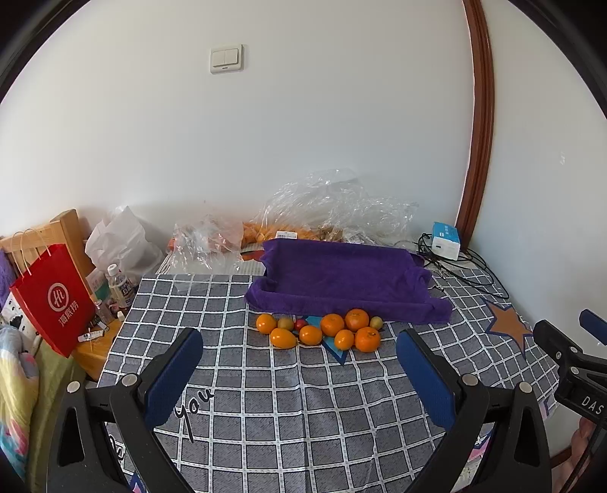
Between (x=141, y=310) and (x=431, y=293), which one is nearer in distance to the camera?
(x=141, y=310)

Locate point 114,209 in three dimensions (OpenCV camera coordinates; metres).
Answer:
(-0.641, -0.184, 0.601)

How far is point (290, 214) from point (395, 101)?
0.457 metres

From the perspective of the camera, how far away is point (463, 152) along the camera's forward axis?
0.577m

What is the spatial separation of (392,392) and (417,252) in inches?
17.57

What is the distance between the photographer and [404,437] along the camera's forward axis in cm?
21.6

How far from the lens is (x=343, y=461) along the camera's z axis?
0.651 feet

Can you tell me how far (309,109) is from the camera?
51.6 cm

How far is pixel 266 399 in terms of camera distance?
10.47 inches

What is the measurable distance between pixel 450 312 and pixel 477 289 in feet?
0.614

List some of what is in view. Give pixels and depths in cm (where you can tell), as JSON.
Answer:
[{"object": "red paper bag", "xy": [53, 299]}, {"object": "blue-white box", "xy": [446, 235], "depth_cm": 58.5}, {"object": "purple cloth-covered tray", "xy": [341, 277], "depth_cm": 49.6}]

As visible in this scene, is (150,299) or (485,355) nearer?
(485,355)

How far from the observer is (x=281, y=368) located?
0.314 m

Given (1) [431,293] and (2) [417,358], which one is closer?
(2) [417,358]

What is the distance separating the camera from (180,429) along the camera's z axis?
0.704 ft

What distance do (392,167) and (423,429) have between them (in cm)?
64.9

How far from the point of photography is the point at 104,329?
50.9 centimetres

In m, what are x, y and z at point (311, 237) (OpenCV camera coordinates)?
(0.030, -0.067, 0.598)
